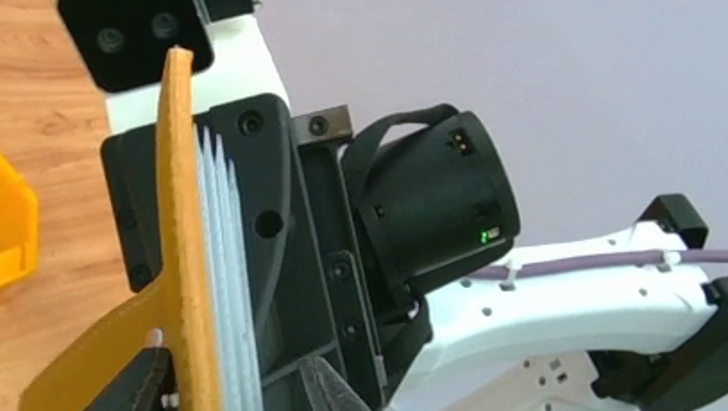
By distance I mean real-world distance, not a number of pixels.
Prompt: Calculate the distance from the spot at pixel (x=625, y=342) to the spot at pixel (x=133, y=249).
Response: Around 31.3 cm.

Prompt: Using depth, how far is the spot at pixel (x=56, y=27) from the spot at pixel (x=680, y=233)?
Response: Somewhere around 75.2 cm.

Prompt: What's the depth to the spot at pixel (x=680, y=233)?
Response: 46.8 cm from the camera.

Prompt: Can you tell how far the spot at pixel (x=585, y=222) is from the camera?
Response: Approximately 87.5 cm.

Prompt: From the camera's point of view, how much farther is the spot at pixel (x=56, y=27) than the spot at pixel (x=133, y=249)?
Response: Roughly 68.7 cm farther from the camera.

